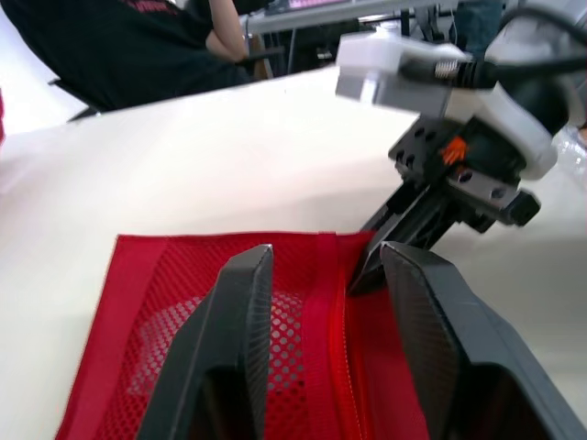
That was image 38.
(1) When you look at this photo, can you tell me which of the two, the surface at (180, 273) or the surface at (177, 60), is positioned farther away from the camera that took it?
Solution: surface at (177, 60)
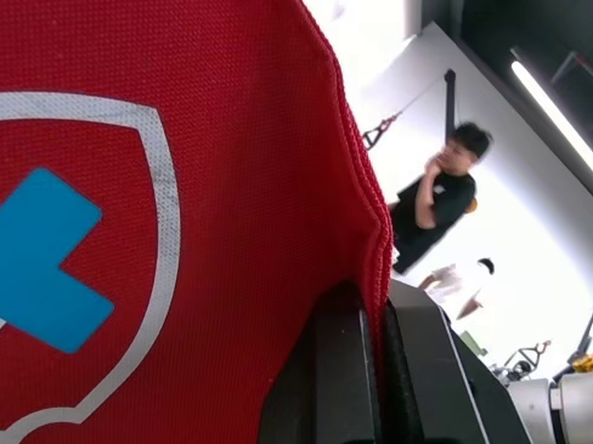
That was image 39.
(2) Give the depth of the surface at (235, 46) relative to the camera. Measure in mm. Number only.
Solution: 92
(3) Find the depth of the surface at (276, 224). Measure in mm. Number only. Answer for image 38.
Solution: 261
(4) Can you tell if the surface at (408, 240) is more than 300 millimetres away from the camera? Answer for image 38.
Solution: No
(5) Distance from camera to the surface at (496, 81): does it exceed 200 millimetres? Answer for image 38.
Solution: No
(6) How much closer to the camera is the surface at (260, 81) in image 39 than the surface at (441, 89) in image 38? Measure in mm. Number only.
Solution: 47
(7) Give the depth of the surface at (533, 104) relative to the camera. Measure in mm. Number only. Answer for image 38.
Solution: 158
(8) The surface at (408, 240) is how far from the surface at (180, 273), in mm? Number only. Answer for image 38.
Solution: 124
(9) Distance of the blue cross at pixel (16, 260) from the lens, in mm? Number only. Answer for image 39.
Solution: 102
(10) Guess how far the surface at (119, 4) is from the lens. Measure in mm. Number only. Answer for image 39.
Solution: 88
